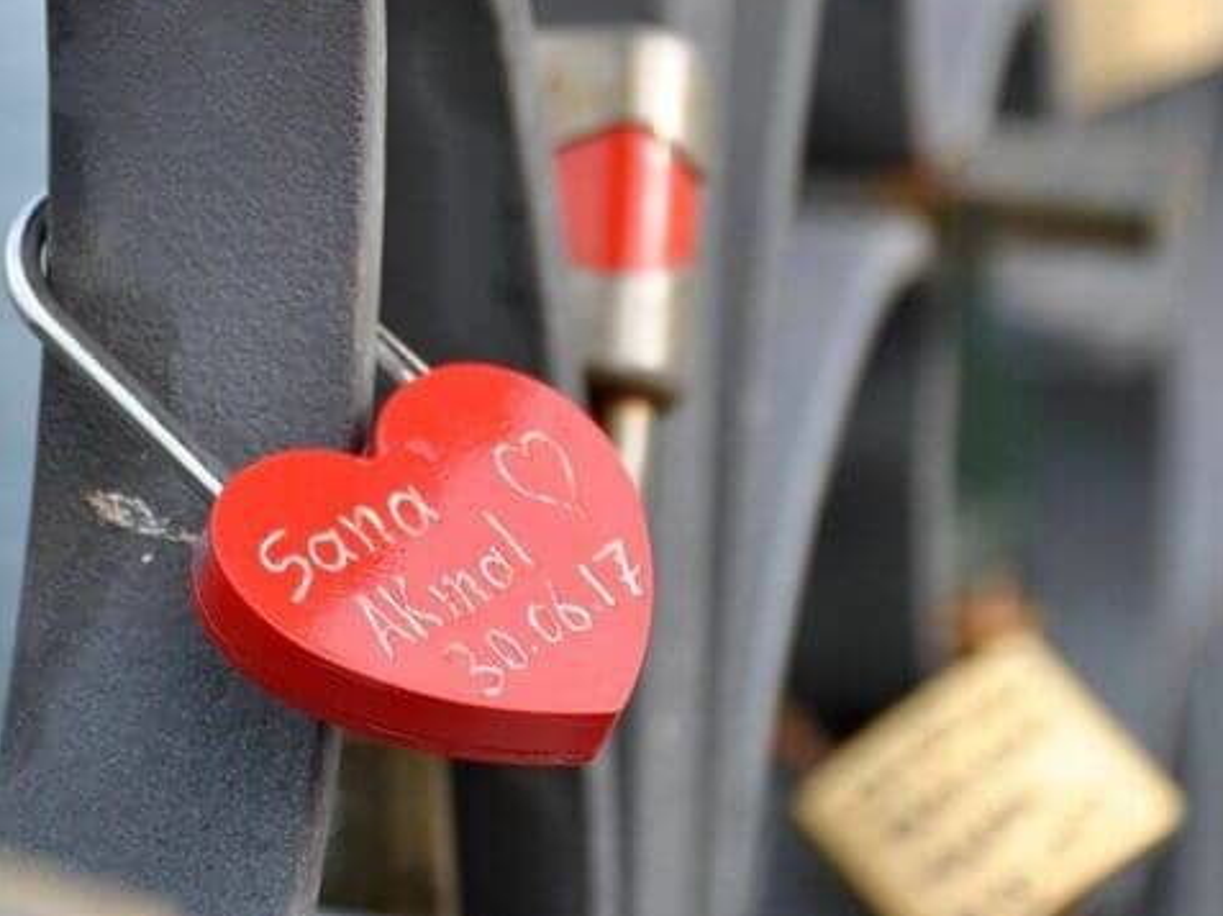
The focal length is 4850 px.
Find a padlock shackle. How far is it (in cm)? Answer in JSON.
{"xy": [111, 375], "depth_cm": 51.0}
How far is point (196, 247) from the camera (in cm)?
50.6
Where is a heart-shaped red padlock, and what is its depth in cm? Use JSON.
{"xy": [414, 555], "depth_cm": 50.6}
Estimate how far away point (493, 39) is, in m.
0.532
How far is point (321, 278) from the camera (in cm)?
50.2
